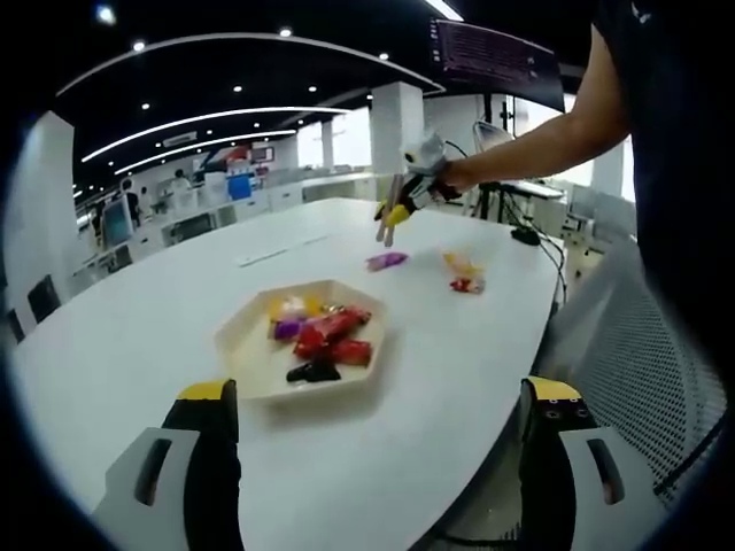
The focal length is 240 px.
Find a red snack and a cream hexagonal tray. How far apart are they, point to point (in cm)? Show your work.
Red snack: at (350, 352), depth ≈ 24.3 cm
Cream hexagonal tray: at (258, 362), depth ≈ 24.3 cm
Gap across the image ≈ 11.0 cm
Depth gap = 24.3 - 24.3 = 0.0 cm
Straight-line distance = √(gap across the image² + depth gap²) = √(11.0² + 0.0²) = 11.0 cm
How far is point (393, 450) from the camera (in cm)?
16.1
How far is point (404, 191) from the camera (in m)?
0.44
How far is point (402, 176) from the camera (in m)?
0.41
